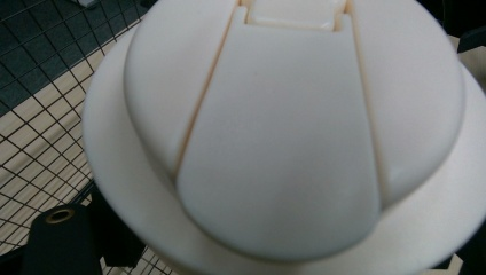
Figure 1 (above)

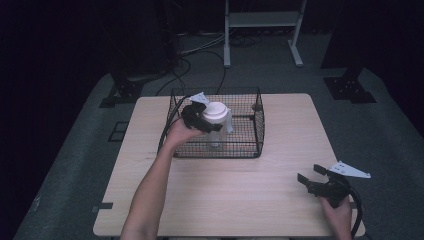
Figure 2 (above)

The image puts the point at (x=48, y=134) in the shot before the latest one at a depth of 25.8 centimeters.
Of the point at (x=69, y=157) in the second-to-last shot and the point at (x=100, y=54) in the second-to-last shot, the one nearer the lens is the point at (x=69, y=157) in the second-to-last shot.
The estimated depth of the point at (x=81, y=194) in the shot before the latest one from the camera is 22.1 centimeters.
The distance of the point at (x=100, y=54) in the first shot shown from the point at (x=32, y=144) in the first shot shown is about 13.8 centimeters.
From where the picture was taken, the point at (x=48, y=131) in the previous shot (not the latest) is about 26.0 centimeters away.
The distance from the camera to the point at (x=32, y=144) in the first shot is 25.3 centimeters.
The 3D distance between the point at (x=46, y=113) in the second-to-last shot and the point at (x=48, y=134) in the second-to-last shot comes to 2.9 centimeters.
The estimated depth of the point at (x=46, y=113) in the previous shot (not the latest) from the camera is 27.1 centimeters.
